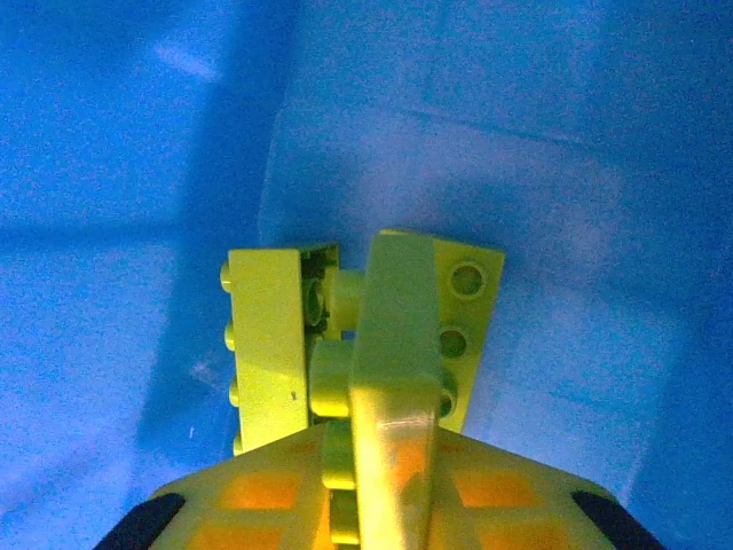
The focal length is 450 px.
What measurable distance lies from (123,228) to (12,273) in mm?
23

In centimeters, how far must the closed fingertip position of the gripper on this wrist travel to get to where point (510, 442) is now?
5.8

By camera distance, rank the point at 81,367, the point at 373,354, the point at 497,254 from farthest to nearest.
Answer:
the point at 497,254 > the point at 81,367 > the point at 373,354

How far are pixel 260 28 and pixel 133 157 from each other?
2.06 inches

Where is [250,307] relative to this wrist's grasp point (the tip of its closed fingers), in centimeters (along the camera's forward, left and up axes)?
(1.7, 3.0, 2.8)

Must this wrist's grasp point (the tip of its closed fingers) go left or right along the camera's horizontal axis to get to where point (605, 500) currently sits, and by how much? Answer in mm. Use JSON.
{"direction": "right", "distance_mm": 31}

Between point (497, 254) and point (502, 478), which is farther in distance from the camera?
point (497, 254)

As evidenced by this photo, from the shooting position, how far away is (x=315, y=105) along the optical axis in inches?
5.10

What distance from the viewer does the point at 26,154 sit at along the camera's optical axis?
6.7 cm

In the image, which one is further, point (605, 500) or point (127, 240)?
point (127, 240)

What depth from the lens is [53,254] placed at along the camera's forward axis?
0.076 metres

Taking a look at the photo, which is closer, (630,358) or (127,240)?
(127,240)

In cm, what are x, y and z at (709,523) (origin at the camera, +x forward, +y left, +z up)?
(10.5, -8.0, -5.7)

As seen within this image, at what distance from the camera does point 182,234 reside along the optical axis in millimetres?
107

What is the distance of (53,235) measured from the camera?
75 mm

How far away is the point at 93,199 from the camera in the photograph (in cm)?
8.1

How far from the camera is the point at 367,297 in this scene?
0.202 ft

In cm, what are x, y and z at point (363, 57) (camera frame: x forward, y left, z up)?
(12.5, 0.1, 6.2)

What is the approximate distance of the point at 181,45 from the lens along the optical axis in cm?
9.2

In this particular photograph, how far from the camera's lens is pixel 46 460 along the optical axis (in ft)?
0.279

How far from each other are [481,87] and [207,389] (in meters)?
0.116

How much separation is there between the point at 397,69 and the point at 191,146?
60 millimetres

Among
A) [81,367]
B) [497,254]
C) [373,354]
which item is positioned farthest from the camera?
[497,254]

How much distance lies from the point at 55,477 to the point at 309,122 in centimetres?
10.5

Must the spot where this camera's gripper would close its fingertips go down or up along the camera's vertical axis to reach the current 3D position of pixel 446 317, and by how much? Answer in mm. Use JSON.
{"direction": "up", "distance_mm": 25}

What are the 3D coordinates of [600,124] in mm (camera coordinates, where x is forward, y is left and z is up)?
(113, -59, 39)

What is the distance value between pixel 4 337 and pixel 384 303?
61mm
